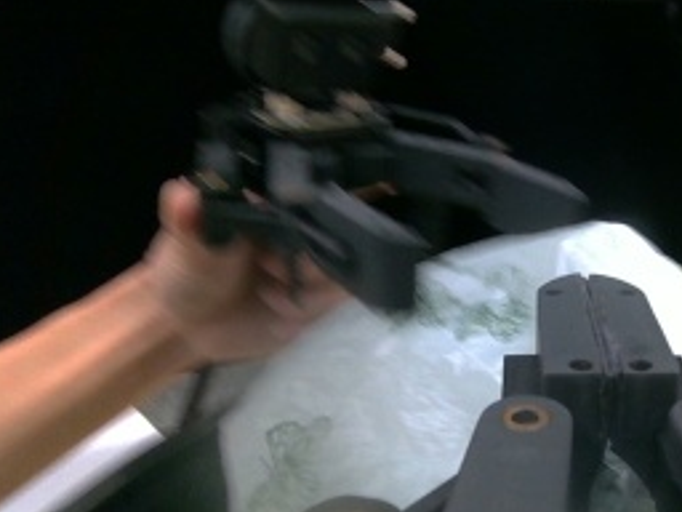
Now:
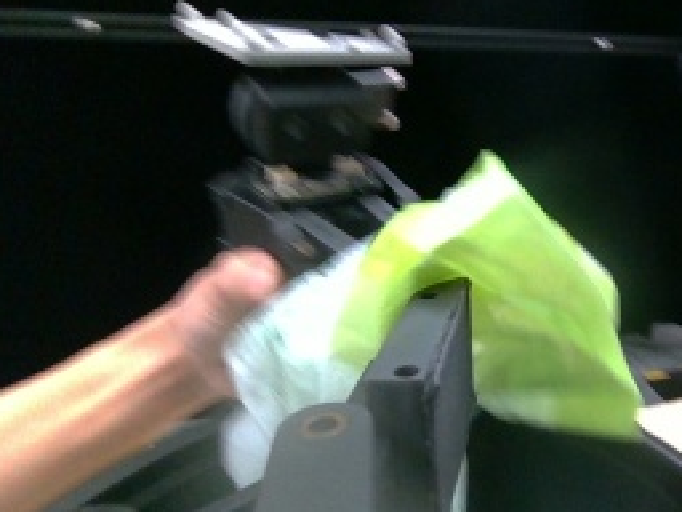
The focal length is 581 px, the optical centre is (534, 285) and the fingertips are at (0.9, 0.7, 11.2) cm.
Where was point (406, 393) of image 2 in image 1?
[521, 472]
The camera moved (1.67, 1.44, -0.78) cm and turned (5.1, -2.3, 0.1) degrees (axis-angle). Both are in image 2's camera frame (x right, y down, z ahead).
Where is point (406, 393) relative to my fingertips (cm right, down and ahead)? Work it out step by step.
Match in image 1: (521, 472)
Lens distortion: small
Corrected for the turn = (521, 472) rotated by (-5.1, 2.3, -0.1) degrees = (545, 531)
Parallax in x = 545 - 406 = 139 px
Pixels from centre = 545 - 534 = 11 px
Depth = (focal length · move right - pixels from centre · move ahead) / parallax = (581 · 1.67 - 11 · (-0.78)) / 139 = (970.27 - (-8.58)) / 139 = 978.85 / 139 = 7.0 cm
Right of the camera = (x - centre x) · depth / focal length = (406 - 534) · 7.0 / 581 = -1.5 cm
Down from the camera = (y - centre y) · depth / focal length = (393 - 285) · 7.0 / 581 = 1.3 cm
Offset = (right, down, depth) - fingertips = (-1.5, 1.3, 7.0) - (0.9, 0.7, 11.2) = (-2.4, 0.6, -4.2) cm
Would closing now pinch that exact spot? maybe
